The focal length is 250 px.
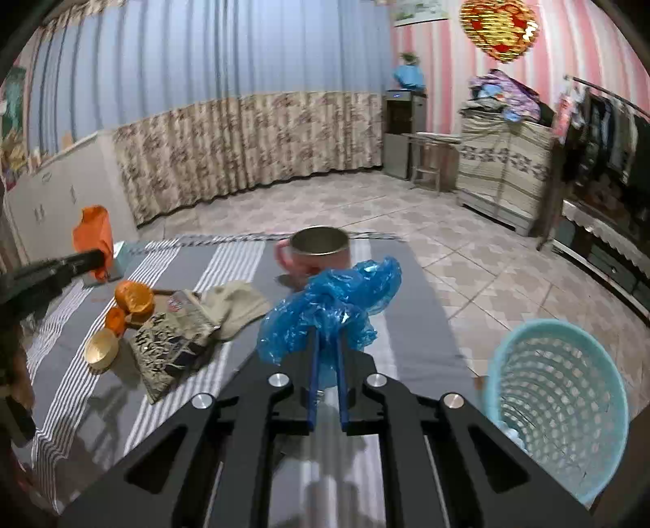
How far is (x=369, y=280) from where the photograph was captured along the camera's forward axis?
0.138 m

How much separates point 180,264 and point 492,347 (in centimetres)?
99.9

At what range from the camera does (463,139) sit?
1.620 metres

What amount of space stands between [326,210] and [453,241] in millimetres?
927

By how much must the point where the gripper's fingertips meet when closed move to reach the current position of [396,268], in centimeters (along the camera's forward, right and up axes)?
(1.6, 4.1, 3.5)

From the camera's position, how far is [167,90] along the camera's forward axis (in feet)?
4.560

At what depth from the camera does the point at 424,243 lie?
138.7 centimetres

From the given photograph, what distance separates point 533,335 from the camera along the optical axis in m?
0.223

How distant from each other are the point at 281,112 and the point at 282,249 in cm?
228.5

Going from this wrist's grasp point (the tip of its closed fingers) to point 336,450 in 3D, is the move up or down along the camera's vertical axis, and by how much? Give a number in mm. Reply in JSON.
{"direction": "down", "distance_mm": 109}

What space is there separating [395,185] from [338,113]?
3.262 feet

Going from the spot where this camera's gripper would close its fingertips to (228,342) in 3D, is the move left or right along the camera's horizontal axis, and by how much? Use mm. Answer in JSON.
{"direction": "left", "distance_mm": 110}

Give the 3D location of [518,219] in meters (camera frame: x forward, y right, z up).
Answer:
(1.452, 1.448, 0.357)

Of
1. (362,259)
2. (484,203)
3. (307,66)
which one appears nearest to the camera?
(362,259)

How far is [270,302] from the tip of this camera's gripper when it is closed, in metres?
0.196

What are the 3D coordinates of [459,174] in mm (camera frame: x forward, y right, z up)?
(1788, 1120, 778)

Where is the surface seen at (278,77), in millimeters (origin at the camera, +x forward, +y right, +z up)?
(1836, -444, 1785)

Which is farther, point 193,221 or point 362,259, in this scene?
point 193,221

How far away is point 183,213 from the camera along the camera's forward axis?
77.61 inches

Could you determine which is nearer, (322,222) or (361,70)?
(322,222)

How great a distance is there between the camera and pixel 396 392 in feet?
0.215

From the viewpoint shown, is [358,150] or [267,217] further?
[358,150]

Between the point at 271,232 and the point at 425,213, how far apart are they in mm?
1138

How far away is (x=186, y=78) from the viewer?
141.9 centimetres

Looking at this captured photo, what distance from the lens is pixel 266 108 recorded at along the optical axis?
195.7 cm

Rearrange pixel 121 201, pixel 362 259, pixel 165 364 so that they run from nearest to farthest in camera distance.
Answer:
pixel 165 364
pixel 362 259
pixel 121 201

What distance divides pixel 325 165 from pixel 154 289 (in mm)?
2554
